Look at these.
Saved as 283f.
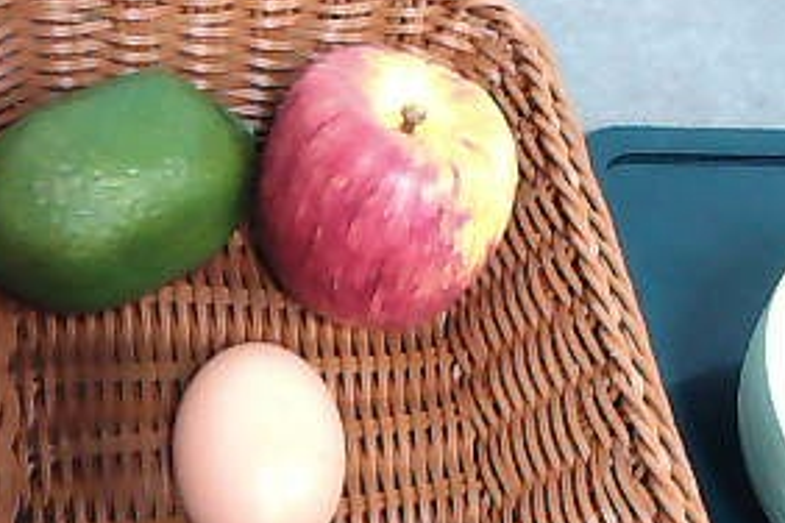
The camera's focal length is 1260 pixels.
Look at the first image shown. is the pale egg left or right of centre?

left

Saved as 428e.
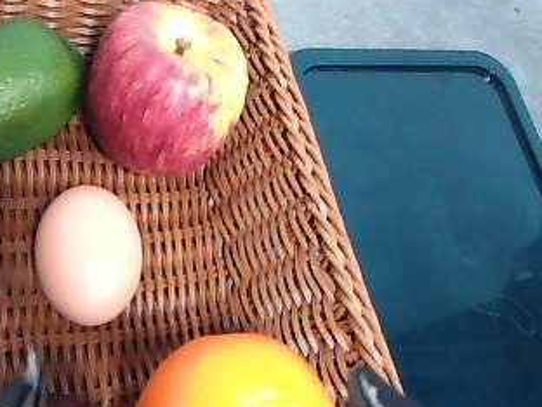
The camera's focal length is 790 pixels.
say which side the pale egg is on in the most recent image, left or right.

left

